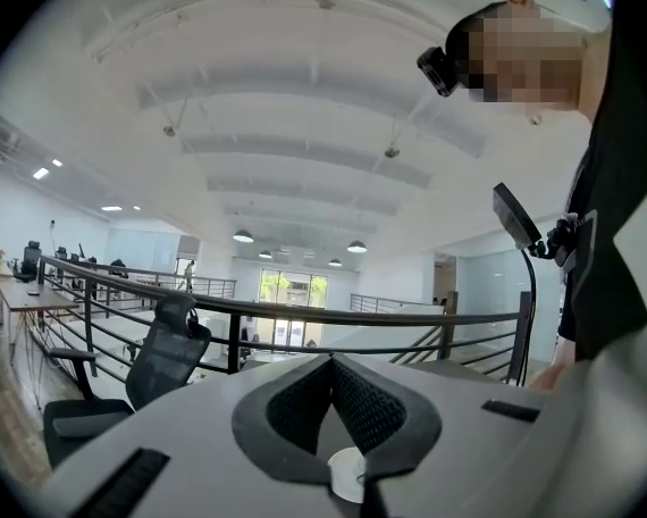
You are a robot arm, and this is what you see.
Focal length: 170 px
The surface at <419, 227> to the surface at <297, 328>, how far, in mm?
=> 7404
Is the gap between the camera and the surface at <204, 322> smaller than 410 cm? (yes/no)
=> no
